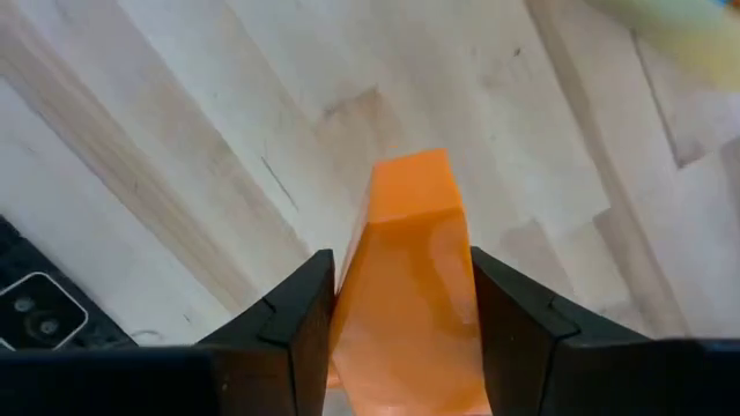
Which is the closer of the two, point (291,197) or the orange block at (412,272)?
Should be the orange block at (412,272).

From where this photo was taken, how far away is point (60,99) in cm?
It's 20.6 cm away.

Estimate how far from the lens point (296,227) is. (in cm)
Around 23.6 cm.

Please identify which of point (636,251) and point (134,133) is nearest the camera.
Point (134,133), I think.

